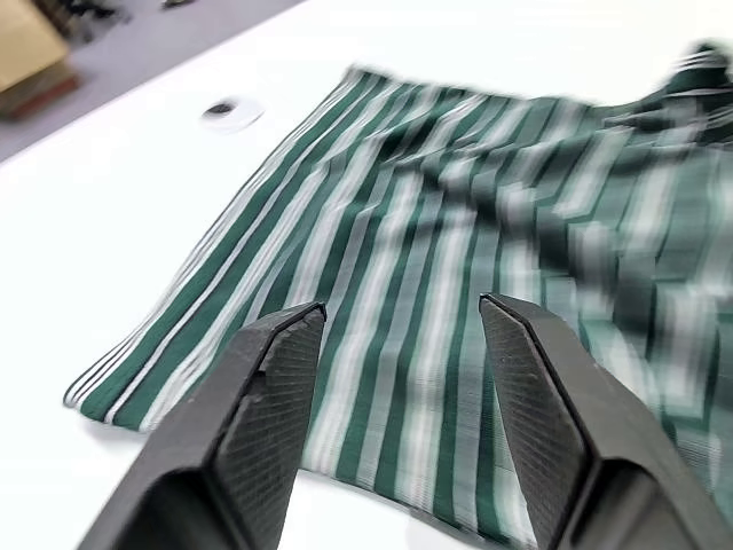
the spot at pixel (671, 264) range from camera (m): 0.183
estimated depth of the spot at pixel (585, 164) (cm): 24.0
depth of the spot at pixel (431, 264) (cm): 21.0
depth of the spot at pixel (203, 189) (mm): 288
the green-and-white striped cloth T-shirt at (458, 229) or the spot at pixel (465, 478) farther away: green-and-white striped cloth T-shirt at (458, 229)
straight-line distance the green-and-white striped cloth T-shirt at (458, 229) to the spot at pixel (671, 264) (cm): 11.3
